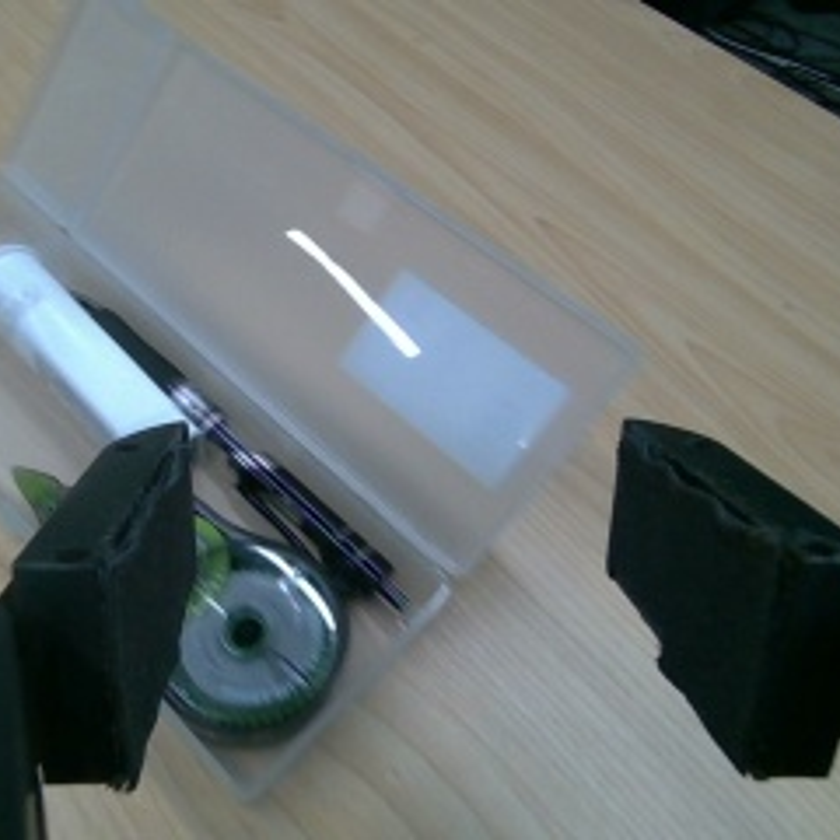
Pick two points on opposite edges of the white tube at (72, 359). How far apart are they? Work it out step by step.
True size ≈ 2.0 cm
Edges: (51, 380), (102, 331)
Apparent size = √((102 - 51)² + (380 - 331)²) = 71 px
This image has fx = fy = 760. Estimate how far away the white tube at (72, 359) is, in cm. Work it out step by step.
Depth = focal length · true size / apparent size = 760 · 2.0 / 71 = 21.4 cm
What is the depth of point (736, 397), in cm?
25.9
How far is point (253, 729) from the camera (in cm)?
17.6
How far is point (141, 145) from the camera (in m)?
0.24
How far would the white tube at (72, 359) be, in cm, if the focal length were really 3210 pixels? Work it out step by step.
Depth = focal length · true size / apparent size = 3210 · 2.0 / 71 = 90.4 cm
